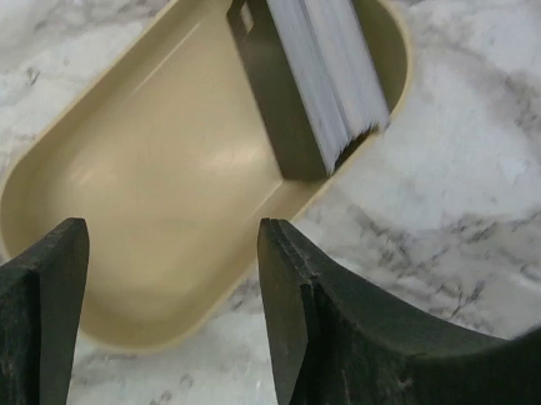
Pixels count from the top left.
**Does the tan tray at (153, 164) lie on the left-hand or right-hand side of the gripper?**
left

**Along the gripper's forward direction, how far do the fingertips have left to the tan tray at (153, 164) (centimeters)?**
about 8.7 cm

